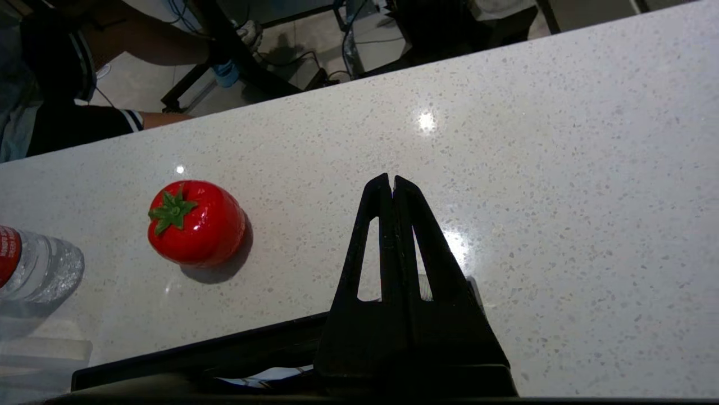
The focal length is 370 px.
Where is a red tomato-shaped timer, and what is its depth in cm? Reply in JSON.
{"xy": [193, 223], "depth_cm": 28.5}
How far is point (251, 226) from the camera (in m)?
0.343
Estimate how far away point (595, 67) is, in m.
0.303
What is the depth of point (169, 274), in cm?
34.6
